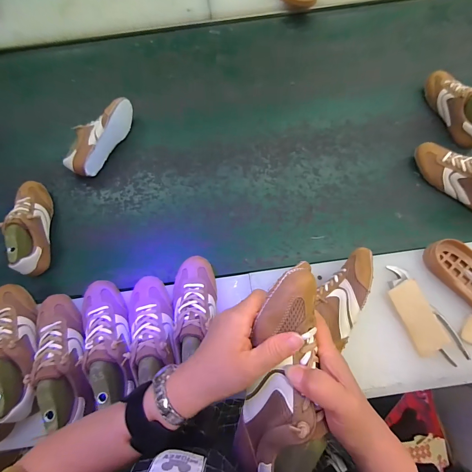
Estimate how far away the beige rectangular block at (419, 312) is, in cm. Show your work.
Edge pixels: (395, 286), (436, 354)
Real span parallel to the image plane ≈ 14.7 cm
Span in the image = √((436 − 395)² + (354 − 286)²) = 79 px
Focal length ≈ 260 px
Depth = focal length × real span / span in the image = 260 × 14.7 / 79 = 48.4 cm
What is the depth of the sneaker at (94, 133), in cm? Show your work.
Edge pixels: (127, 98), (70, 170)
Real span parallel to the image plane ≈ 23.9 cm
Span in the image = √((127 − 70)² + (170 − 98)²) = 92 px
Depth = focal length × real span / span in the image = 260 × 23.9 / 92 = 67.5 cm
